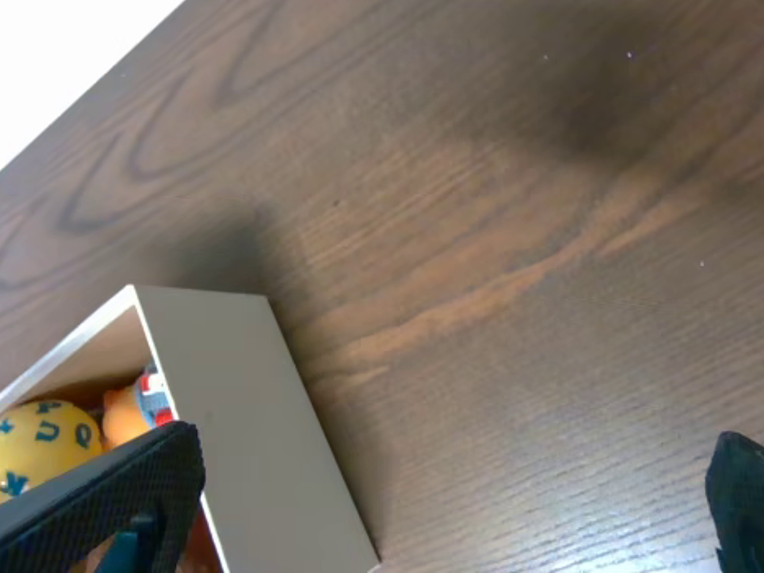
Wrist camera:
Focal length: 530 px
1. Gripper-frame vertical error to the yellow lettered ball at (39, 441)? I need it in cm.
The gripper should go 13.6 cm down.
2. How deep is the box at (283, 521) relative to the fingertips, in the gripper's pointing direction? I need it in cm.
Something like 11.6 cm.
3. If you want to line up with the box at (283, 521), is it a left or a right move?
Left!
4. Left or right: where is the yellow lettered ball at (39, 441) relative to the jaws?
Left, I think.
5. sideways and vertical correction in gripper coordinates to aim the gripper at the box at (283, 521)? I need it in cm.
Move 8.3 cm left and 14.9 cm down.
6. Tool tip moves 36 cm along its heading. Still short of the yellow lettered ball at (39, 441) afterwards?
No
